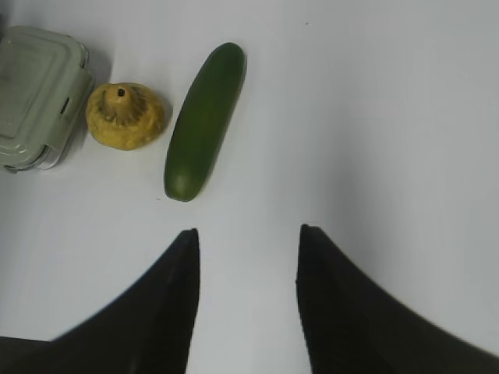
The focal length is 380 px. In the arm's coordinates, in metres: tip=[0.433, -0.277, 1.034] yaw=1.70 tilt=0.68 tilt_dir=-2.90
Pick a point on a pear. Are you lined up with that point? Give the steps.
Pear: pixel (126, 117)
Where the gripper would land if lowered vertically: (266, 265)
Offset right in the picture ≈ -0.126 m
Offset up in the picture ≈ 0.134 m
Picture right, in the arm's axes = (cos(yaw), sin(yaw)) = (cos(1.70), sin(1.70)) = (-0.129, 0.992)
Picture up, in the arm's axes = (-sin(yaw), cos(yaw)) = (-0.992, -0.129)
Move = offset right × picture right + offset up × picture up = -0.126 × (-0.129, 0.992) + 0.134 × (-0.992, -0.129) = (-0.117, -0.142) m
Target = tip + move = (0.433, -0.277) + (-0.117, -0.142) = (0.316, -0.419) m
Length of the move = √((-0.117)² + (-0.142)²) = 0.184 m
Lined up (within 0.02 m)? 0.184 ≥ 0.02, so no
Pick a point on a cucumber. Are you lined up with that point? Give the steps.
Cucumber: pixel (203, 118)
Where the gripper would land if lowered vertically: (266, 265)
Offset right in the picture ≈ -0.057 m
Offset up in the picture ≈ 0.140 m
Picture right, in the arm's axes = (cos(yaw), sin(yaw)) = (cos(1.70), sin(1.70)) = (-0.129, 0.992)
Picture up, in the arm's axes = (-sin(yaw), cos(yaw)) = (-0.992, -0.129)
Move = offset right × picture right + offset up × picture up = -0.057 × (-0.129, 0.992) + 0.140 × (-0.992, -0.129) = (-0.132, -0.075) m
Target = tip + move = (0.433, -0.277) + (-0.132, -0.075) = (0.301, -0.352) m
Length of the move = √((-0.132)² + (-0.075)²) = 0.152 m
Lined up (within 0.02 m)? 0.152 ≥ 0.02, so no
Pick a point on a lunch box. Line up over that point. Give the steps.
Lunch box: pixel (35, 93)
Where the gripper would land if lowered vertically: (266, 265)
Offset right in the picture ≈ -0.222 m
Offset up in the picture ≈ 0.166 m
Picture right, in the arm's axes = (cos(yaw), sin(yaw)) = (cos(1.70), sin(1.70)) = (-0.129, 0.992)
Picture up, in the arm's axes = (-sin(yaw), cos(yaw)) = (-0.992, -0.129)
Move = offset right × picture right + offset up × picture up = -0.222 × (-0.129, 0.992) + 0.166 × (-0.992, -0.129) = (-0.136, -0.242) m
Target = tip + move = (0.433, -0.277) + (-0.136, -0.242) = (0.297, -0.519) m
Length of the move = √((-0.136)² + (-0.242)²) = 0.278 m
Lined up before the move (within 0.02 m)? 0.278 ≥ 0.02, so no
